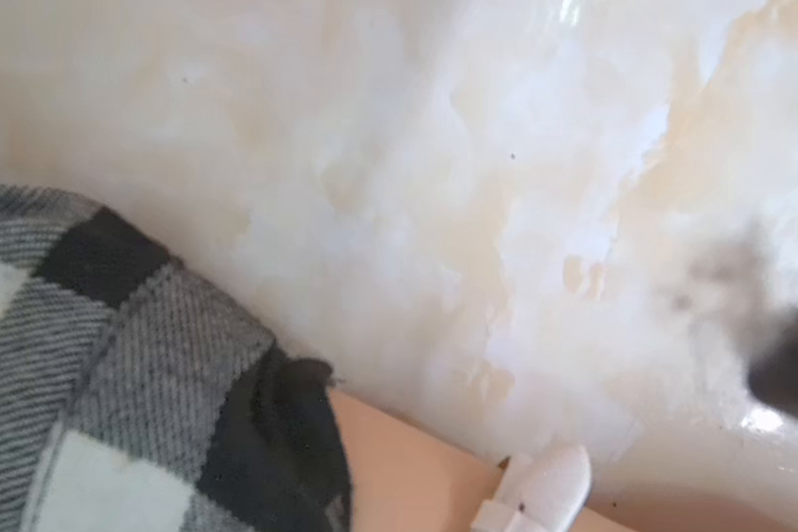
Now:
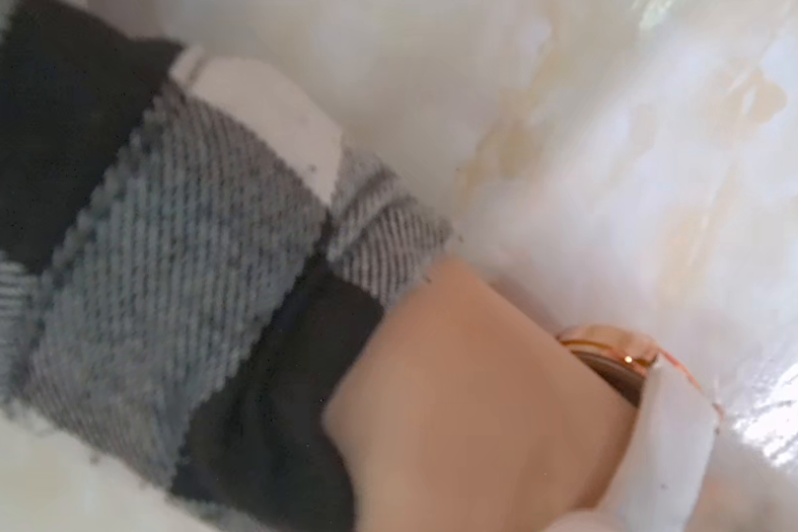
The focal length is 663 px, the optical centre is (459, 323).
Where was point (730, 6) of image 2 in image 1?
[437, 317]
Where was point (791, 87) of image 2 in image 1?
[506, 361]
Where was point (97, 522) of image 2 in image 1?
out of view
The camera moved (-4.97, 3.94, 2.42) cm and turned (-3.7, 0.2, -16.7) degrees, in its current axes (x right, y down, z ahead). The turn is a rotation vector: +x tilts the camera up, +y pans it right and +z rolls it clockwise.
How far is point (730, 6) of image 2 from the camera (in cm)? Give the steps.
Match in image 1: (437, 317)
Lens distortion: small, but non-square pixels can throw off triangulation
Depth by eye ≈ 11.3 cm
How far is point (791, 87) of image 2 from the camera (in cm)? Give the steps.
Match in image 1: (506, 361)
Lens distortion: small, but non-square pixels can throw off triangulation
Depth by eye ≈ 11.5 cm
